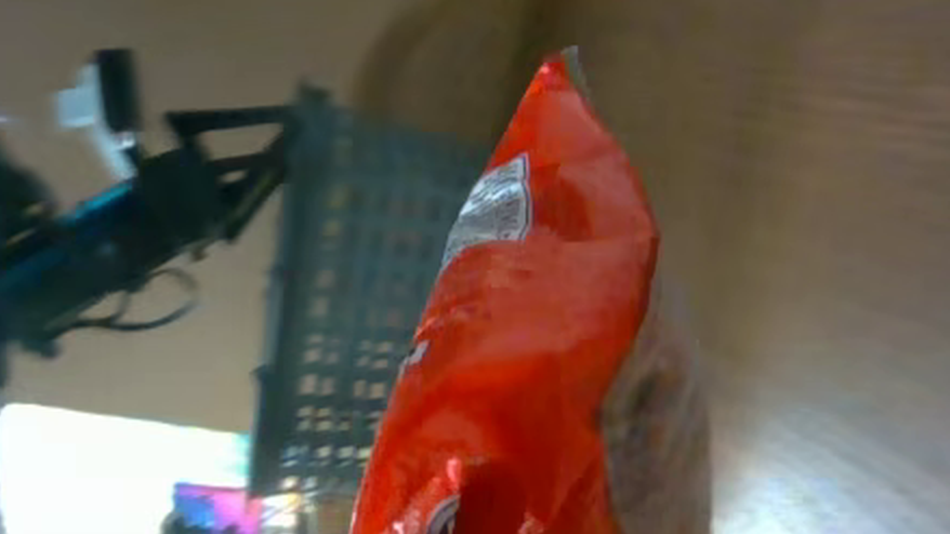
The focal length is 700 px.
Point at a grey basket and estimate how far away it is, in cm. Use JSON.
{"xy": [381, 176], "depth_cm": 62.5}
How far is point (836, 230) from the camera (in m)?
0.365
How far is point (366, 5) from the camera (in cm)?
97.9
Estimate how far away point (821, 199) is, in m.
0.378
